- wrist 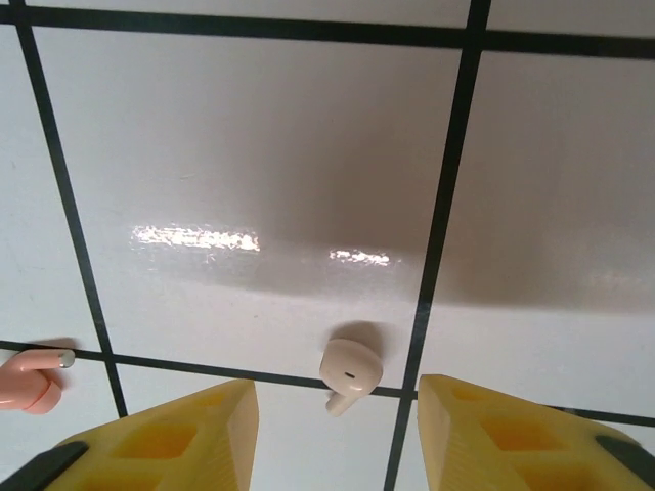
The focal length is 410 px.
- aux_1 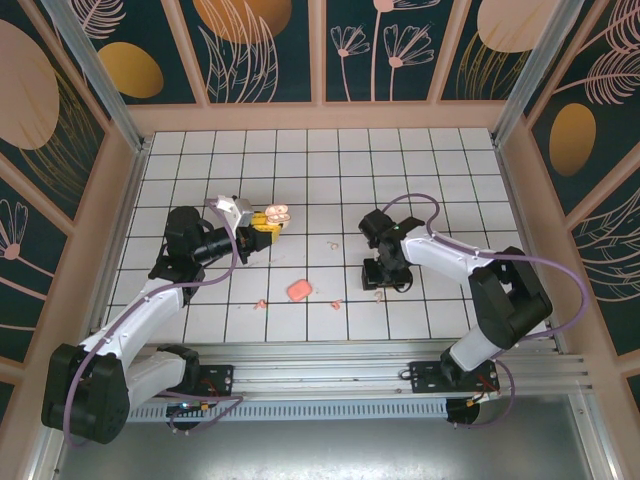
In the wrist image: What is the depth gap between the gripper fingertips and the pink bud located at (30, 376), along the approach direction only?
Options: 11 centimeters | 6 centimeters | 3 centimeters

3 centimeters

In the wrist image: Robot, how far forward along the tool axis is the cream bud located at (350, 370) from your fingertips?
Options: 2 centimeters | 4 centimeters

2 centimeters

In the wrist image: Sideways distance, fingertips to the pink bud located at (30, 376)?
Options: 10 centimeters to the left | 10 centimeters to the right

10 centimeters to the left

